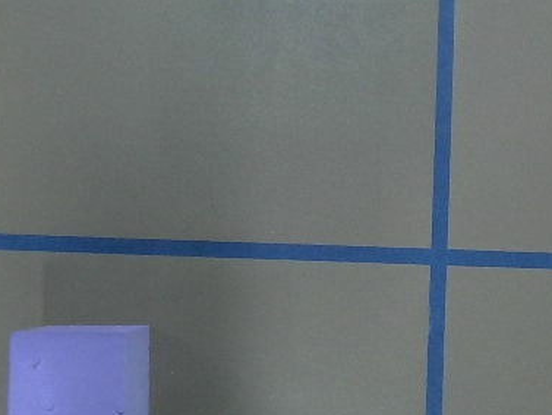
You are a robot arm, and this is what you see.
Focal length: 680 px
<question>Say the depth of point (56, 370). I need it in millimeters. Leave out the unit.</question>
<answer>349</answer>
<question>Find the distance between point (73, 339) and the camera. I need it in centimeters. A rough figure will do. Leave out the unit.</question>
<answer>35</answer>
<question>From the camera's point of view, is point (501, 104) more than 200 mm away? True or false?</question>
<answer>True.</answer>
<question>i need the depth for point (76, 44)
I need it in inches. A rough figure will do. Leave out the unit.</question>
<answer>17</answer>
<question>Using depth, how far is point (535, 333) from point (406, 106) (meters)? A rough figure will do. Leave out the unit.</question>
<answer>0.16</answer>
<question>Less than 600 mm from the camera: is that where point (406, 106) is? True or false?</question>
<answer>True.</answer>
